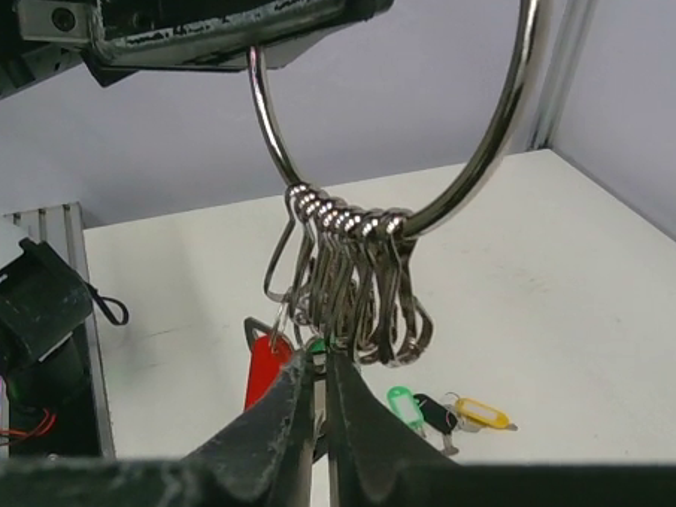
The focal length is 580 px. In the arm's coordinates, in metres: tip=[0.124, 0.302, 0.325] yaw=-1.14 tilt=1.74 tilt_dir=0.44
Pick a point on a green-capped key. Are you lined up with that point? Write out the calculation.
Green-capped key: pixel (317, 348)
Where the gripper would land, going straight down: (320, 363)
Offset right in the picture ≈ -0.001 m
Offset up in the picture ≈ 0.002 m
Picture right, in the arm's axes = (cos(yaw), sin(yaw)) = (cos(-1.14), sin(-1.14)) = (0.418, -0.909)
Picture up, in the arm's axes = (-sin(yaw), cos(yaw)) = (0.909, 0.418)
Move = offset right × picture right + offset up × picture up = -0.001 × (0.418, -0.909) + 0.002 × (0.909, 0.418) = (0.001, 0.002) m
New position = tip + move = (0.124, 0.302) + (0.001, 0.002) = (0.125, 0.304) m
Distance to move = √(0.001² + 0.002²) = 0.002 m
Lined up (within 0.02 m)? 0.002 < 0.02, so yes
